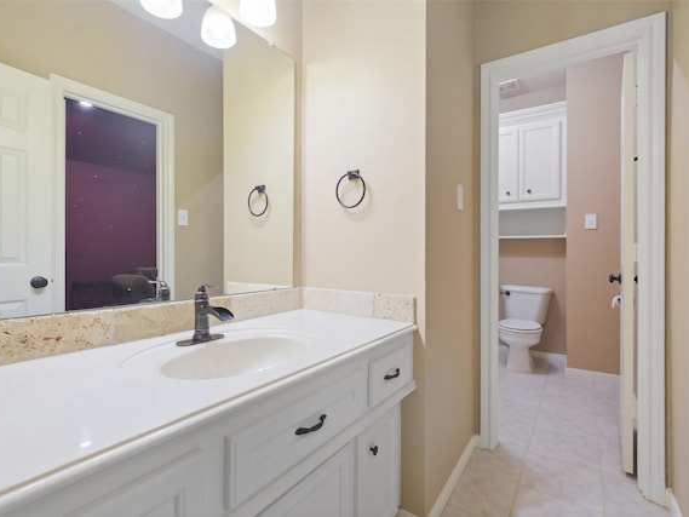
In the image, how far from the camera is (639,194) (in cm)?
151

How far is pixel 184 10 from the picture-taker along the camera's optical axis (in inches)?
45.4

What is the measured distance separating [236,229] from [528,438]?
6.26 ft

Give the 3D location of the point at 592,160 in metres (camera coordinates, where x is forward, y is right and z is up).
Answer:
(2.81, 1.93, 0.76)

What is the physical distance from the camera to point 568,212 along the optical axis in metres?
2.91

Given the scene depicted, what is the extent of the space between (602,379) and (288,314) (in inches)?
105

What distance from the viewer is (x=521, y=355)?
119 inches

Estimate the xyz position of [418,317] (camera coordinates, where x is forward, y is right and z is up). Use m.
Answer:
(1.30, 0.27, -0.22)

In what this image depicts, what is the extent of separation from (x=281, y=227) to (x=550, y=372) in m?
2.72

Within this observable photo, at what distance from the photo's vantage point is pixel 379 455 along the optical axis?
3.75 ft

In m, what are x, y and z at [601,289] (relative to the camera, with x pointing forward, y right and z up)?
(2.79, 1.98, -0.24)

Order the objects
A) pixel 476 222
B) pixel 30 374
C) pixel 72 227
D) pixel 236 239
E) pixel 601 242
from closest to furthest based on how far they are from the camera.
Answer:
1. pixel 30 374
2. pixel 72 227
3. pixel 236 239
4. pixel 476 222
5. pixel 601 242

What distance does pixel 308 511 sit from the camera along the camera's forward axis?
844 millimetres

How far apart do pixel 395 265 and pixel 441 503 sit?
972mm

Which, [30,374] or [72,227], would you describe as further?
[72,227]

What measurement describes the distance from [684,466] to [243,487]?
1563mm

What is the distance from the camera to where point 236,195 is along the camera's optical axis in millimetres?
1395

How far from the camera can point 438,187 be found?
1387 millimetres

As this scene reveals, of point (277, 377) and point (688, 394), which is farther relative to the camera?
point (688, 394)

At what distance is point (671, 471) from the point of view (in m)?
1.45

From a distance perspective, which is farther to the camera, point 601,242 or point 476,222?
point 601,242

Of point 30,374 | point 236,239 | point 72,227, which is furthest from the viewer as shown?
point 236,239

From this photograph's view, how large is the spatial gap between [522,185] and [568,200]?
1.45 ft
